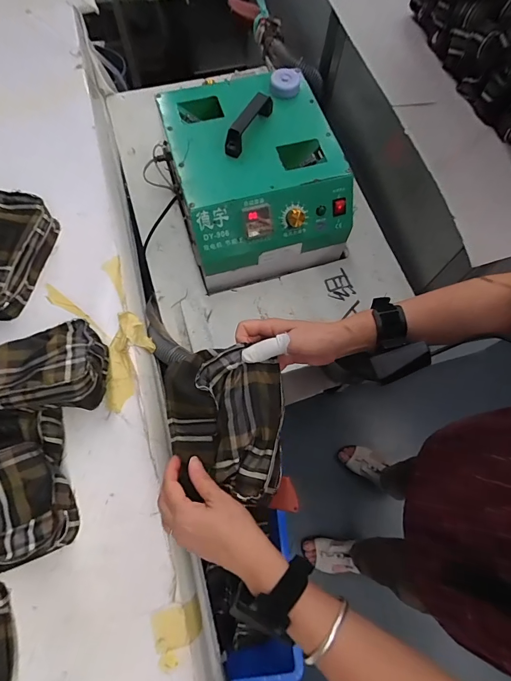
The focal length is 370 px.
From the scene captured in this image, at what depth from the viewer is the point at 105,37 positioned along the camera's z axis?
149.3cm

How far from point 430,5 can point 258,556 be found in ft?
3.291

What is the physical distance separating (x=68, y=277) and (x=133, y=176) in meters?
0.419

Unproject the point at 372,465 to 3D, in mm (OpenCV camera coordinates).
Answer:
(392, 419, 1230)

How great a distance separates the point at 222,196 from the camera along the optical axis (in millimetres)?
642

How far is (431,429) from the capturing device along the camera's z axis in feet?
4.160

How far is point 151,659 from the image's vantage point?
432 millimetres

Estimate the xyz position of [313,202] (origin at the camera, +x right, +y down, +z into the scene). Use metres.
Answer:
(0.106, -0.254, 0.673)

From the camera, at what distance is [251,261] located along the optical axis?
721 mm

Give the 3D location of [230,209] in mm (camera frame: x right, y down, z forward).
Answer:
(-43, -227, 639)

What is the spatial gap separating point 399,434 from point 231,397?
3.444 feet

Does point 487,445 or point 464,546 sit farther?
point 487,445

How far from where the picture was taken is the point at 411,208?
875mm

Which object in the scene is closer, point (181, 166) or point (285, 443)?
point (181, 166)

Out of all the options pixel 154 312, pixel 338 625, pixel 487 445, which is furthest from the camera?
pixel 154 312

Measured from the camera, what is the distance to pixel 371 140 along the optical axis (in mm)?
908

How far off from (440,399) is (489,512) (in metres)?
0.884

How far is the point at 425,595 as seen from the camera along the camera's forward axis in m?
0.660

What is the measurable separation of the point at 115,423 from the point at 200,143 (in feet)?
1.740

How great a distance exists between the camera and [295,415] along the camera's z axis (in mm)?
1353

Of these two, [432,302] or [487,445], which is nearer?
[432,302]

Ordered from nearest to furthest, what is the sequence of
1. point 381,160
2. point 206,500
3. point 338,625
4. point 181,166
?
point 338,625
point 206,500
point 181,166
point 381,160

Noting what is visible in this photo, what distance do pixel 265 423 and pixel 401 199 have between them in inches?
28.01
